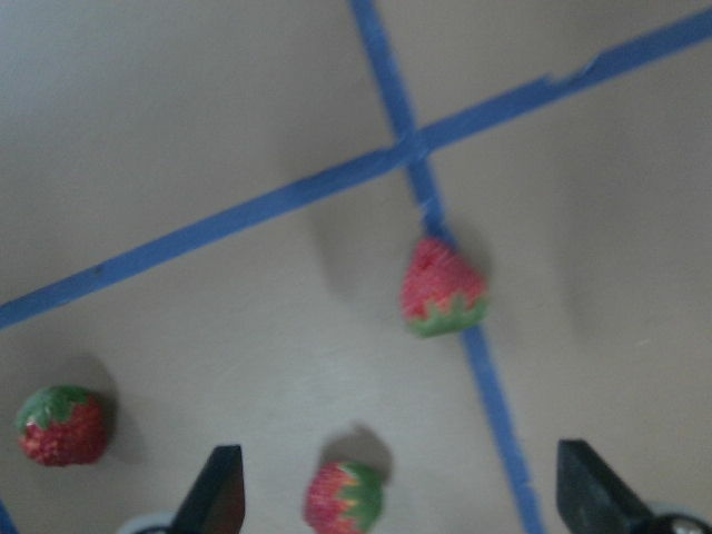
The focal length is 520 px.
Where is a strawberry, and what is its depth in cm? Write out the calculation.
Location: (60, 419)
Opposite edges: (57, 386), (64, 465)
Size in the image = sqrt((64 - 57)^2 + (465 - 386)^2) = 79 px
Real size ≈ 3.3 cm
Distance = focal length * real size / size in the image = 520 * 3.3 / 79 = 21.7 cm
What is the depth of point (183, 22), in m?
0.196
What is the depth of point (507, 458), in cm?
21.6
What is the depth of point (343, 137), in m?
0.198
